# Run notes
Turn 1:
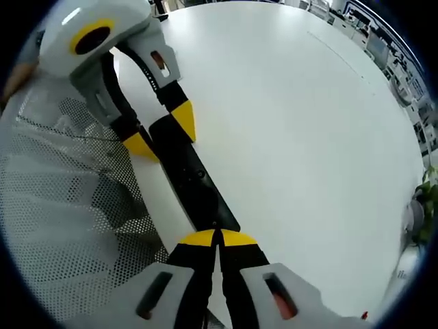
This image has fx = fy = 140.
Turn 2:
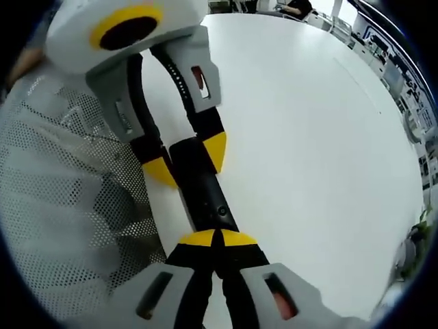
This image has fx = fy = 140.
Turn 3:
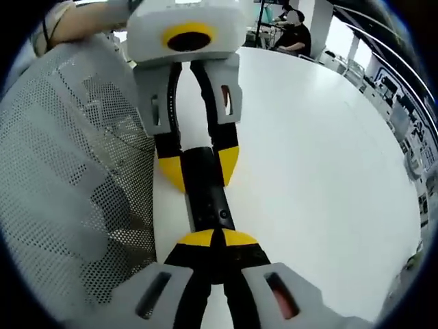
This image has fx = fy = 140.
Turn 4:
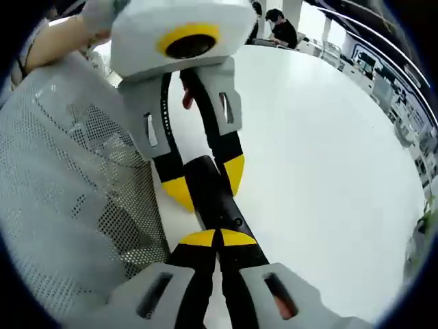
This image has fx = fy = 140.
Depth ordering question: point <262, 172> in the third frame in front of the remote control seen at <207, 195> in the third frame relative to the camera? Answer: no
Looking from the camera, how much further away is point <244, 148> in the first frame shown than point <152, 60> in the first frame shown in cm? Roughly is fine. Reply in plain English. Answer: The distance from the camera to point <244, 148> in the first frame shown exceeds that to point <152, 60> in the first frame shown by 7 centimeters.
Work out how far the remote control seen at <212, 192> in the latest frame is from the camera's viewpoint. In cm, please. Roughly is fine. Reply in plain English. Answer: The depth of the remote control seen at <212, 192> in the latest frame is 14 centimeters.
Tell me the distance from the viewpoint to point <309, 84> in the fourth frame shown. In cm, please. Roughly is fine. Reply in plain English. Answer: Point <309, 84> in the fourth frame shown is at a depth of 33 centimeters.
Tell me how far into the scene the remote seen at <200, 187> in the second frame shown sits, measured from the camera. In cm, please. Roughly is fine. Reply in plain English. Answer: The camera's distance to the remote seen at <200, 187> in the second frame shown comes out to 14 centimeters.
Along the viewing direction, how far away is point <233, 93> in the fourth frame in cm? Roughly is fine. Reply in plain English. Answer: From the lens, point <233, 93> in the fourth frame is about 11 centimeters away.
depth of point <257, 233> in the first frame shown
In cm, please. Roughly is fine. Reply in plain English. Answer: The z-distance from the camera to point <257, 233> in the first frame shown is 13 centimeters.
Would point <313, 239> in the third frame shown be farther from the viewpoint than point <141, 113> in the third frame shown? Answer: yes
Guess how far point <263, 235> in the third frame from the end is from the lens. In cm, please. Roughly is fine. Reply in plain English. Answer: Point <263, 235> in the third frame from the end sits 13 centimeters from the camera.
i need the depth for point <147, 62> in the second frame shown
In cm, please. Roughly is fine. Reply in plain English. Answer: The depth of point <147, 62> in the second frame shown is 25 centimeters.
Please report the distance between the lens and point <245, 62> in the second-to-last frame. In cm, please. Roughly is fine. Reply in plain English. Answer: The distance between the lens and point <245, 62> in the second-to-last frame is 40 centimeters.
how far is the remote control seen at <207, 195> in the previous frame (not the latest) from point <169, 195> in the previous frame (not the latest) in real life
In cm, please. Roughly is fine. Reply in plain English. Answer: The real-world distance between point <169, 195> in the previous frame (not the latest) and the remote control seen at <207, 195> in the previous frame (not the latest) is approximately 4 centimeters.
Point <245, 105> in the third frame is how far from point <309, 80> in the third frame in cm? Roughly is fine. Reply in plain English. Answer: The Euclidean distance from point <309, 80> in the third frame to point <245, 105> in the third frame measures 35 centimeters.
